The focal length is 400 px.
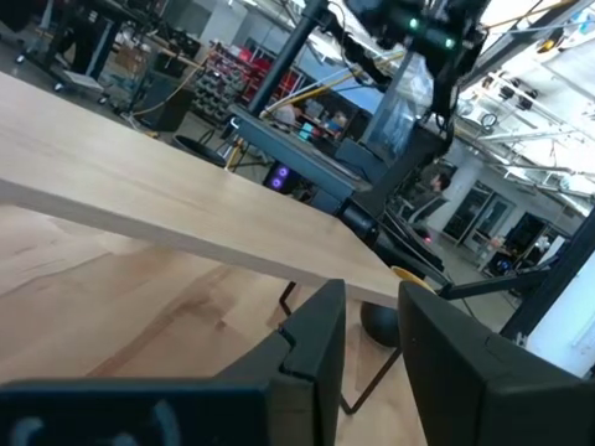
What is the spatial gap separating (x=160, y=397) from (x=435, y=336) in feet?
0.18

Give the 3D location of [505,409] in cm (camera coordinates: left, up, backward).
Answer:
(-2.7, -2.5, -5.0)

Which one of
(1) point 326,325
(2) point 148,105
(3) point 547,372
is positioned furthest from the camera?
(2) point 148,105

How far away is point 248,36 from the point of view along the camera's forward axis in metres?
3.58

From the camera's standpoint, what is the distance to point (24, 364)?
302 mm

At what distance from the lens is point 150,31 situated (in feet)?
11.31

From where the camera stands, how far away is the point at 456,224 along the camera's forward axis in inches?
154.27

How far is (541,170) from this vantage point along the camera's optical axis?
3.86m

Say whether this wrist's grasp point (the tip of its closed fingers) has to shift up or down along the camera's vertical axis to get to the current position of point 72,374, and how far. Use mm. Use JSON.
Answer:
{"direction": "down", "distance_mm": 93}

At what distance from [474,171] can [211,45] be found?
9.021 ft

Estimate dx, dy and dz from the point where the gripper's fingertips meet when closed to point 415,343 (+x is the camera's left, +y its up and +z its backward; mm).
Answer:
(-5, -6, 23)

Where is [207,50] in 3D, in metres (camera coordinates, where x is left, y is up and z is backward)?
(0.745, 1.453, -3.466)

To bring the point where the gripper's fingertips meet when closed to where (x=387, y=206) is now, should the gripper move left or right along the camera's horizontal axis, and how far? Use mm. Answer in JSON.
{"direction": "right", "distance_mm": 157}

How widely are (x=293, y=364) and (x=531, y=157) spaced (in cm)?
459.8

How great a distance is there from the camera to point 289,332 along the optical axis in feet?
0.24

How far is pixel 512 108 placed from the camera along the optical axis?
390.5 cm

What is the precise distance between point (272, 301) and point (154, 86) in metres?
3.32

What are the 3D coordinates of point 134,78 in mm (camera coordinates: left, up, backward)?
(1354, 1210, -3508)

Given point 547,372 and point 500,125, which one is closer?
point 547,372

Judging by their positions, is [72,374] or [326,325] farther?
[72,374]

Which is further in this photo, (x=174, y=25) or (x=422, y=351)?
(x=174, y=25)

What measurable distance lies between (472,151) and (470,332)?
4320 mm

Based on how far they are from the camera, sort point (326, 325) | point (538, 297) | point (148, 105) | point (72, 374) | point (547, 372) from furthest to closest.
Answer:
point (148, 105), point (538, 297), point (72, 374), point (326, 325), point (547, 372)

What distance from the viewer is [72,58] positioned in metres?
3.55

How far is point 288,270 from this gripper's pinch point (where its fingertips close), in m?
0.21

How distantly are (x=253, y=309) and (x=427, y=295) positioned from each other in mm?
450

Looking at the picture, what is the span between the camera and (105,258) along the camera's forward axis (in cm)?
46.4
